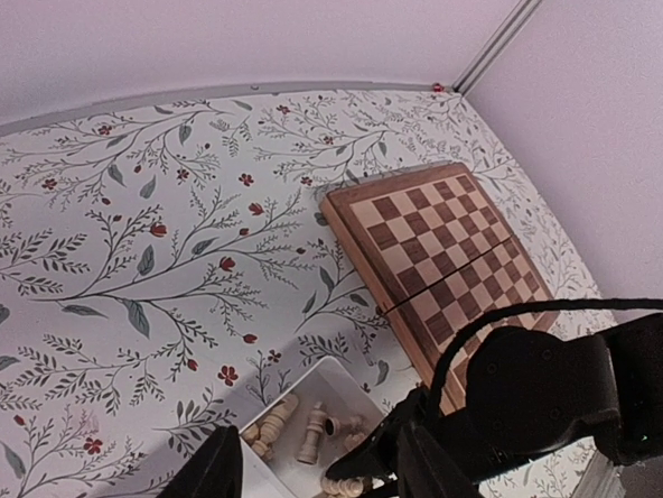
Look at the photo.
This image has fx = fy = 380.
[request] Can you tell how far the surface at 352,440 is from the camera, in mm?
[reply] 300 millimeters
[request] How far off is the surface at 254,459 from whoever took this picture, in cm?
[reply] 25.5 centimeters
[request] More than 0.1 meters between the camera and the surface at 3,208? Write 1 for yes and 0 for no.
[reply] 1
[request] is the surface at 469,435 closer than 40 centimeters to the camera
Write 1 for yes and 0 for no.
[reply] 1
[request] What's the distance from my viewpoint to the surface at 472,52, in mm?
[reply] 737 millimeters
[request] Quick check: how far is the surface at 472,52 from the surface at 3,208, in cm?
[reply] 87.7 centimeters
